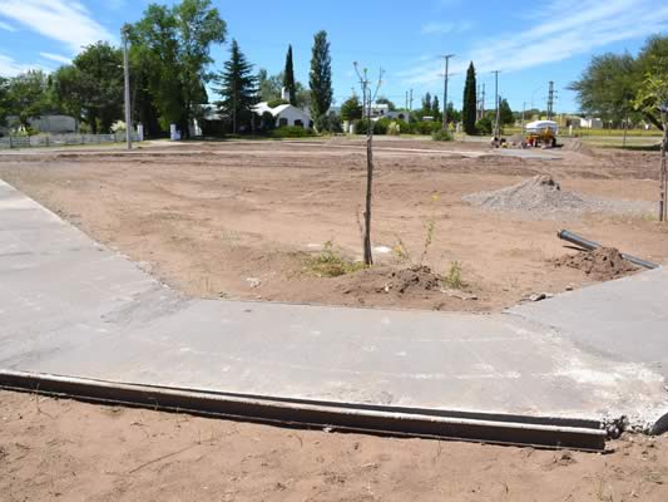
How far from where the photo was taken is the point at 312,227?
40.3ft

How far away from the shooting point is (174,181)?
2193 centimetres

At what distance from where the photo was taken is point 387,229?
40.2 feet

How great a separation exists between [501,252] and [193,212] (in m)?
7.72

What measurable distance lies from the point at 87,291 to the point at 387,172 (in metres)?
18.9

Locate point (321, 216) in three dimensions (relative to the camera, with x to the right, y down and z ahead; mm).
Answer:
(-307, -846, 14110)

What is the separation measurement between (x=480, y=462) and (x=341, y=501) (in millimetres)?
910

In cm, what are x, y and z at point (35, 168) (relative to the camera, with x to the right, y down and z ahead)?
(-1339, -369, 2589)

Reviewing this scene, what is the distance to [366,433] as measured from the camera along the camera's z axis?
12.3ft

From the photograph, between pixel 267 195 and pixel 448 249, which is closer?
pixel 448 249

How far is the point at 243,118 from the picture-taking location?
234ft

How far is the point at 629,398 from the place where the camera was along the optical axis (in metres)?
3.95

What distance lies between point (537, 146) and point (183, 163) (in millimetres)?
31939

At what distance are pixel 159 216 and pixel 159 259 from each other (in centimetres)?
488

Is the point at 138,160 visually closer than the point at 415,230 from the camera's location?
No

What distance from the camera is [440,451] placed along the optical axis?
3555 mm

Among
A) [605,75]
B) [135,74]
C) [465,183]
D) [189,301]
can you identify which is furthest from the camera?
[135,74]

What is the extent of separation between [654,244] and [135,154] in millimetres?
32136

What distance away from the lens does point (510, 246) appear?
10529 mm

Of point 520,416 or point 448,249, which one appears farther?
point 448,249

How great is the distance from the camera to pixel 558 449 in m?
3.56

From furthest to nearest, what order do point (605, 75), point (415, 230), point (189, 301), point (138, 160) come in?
point (605, 75)
point (138, 160)
point (415, 230)
point (189, 301)

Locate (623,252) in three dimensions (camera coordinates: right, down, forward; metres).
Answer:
(5.02, 0.03, 9.96)
